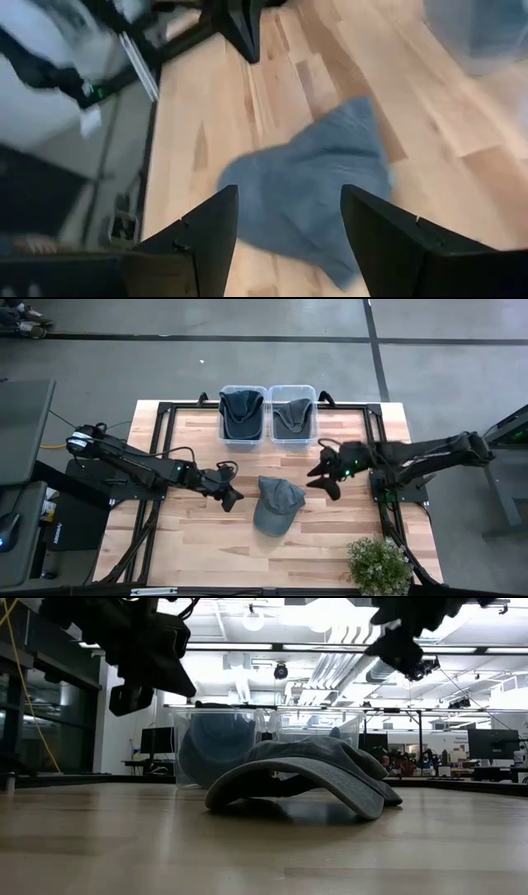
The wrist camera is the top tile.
Give the two-axis move, ignoring depth, that centers the gripper on the cap located at (305, 194).
Move the gripper 2.6 centimeters to the right and 8.0 centimeters down.
By how much should the gripper move forward to bring its tips level with the cap located at (305, 194)?
Approximately 13.7 centimeters.
